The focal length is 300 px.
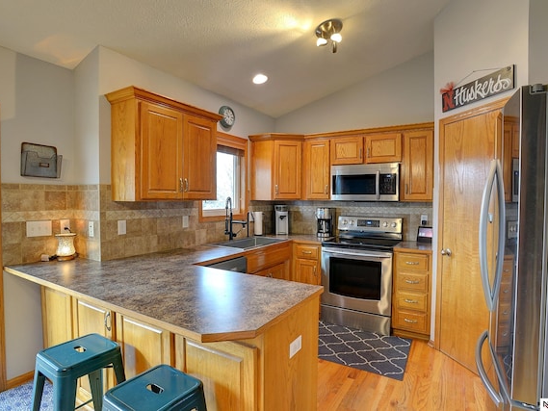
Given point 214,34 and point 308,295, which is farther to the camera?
point 214,34

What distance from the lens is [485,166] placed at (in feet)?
7.50

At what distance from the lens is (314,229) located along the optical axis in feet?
14.0

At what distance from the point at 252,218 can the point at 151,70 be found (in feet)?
6.84

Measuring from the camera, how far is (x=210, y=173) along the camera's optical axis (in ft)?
9.63

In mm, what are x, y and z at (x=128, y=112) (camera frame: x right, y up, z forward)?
(-1101, 708, 2323)

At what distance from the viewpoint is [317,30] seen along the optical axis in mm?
2692

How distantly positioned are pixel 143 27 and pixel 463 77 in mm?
2557

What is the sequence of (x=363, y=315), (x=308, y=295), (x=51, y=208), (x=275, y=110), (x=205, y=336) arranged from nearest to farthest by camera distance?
1. (x=205, y=336)
2. (x=308, y=295)
3. (x=51, y=208)
4. (x=363, y=315)
5. (x=275, y=110)

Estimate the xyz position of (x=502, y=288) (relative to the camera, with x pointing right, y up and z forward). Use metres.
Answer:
(0.91, -0.33, 1.19)

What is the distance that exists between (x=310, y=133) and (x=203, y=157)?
6.46ft

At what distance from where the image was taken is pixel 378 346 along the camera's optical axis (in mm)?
2852

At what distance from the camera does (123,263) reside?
2328mm

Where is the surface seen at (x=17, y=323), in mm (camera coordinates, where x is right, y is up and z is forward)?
(-1857, -860, 2240)

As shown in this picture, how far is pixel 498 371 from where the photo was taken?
4.21 ft

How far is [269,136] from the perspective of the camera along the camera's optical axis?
3942 millimetres

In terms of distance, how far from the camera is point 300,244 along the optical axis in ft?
12.1

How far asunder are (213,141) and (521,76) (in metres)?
2.47

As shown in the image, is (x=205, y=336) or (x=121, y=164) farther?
(x=121, y=164)

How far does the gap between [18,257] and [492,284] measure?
295 cm

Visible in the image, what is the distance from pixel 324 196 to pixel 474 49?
2.09m

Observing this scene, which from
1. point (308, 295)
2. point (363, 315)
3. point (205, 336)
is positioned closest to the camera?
point (205, 336)

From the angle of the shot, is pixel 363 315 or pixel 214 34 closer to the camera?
pixel 214 34
